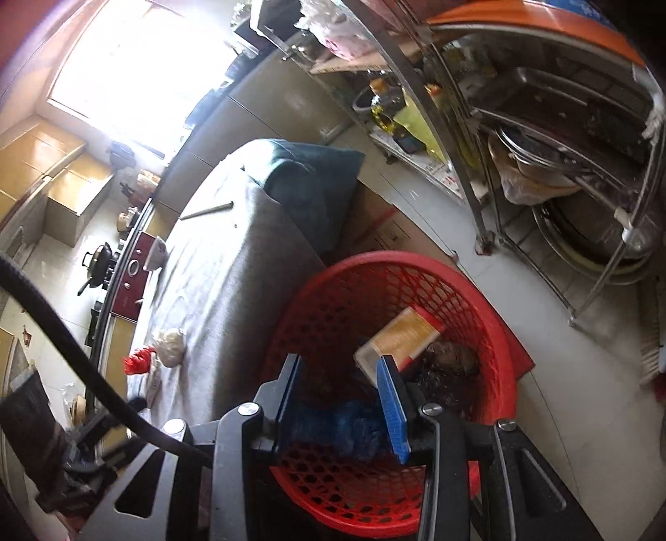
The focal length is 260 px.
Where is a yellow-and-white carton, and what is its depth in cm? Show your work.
Position in the image: (399, 337)
Edge pixels: (364, 373), (430, 316)
Span in pixels = sqrt((430 - 364)**2 + (373 - 316)**2) = 87 px
True span ~ 8.2 cm
Distance = focal length * true span / span in pixels = 260 * 8.2 / 87 = 24.5 cm
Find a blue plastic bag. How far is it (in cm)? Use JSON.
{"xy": [345, 428], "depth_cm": 23.3}
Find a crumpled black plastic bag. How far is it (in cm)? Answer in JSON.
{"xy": [450, 362], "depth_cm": 19.6}
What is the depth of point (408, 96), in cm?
46.1
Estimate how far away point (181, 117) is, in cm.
143.9
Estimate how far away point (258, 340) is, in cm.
23.8
